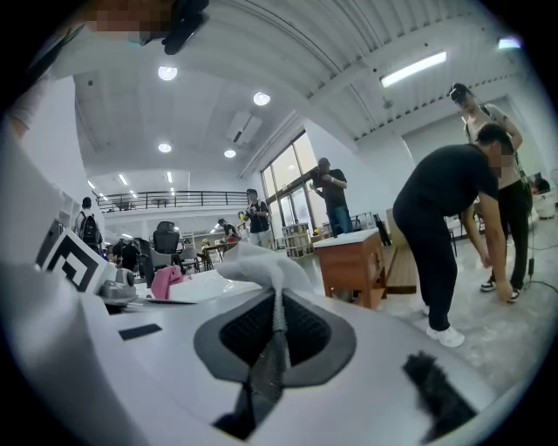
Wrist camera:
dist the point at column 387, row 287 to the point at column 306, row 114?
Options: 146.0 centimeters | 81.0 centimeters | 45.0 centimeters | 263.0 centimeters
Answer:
263.0 centimeters
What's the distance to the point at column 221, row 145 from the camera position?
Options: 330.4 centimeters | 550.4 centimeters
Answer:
550.4 centimeters
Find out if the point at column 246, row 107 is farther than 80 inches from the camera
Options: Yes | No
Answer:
Yes
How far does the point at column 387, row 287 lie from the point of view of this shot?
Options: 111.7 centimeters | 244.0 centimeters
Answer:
111.7 centimeters
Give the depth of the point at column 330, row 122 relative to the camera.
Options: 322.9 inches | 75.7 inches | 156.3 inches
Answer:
75.7 inches
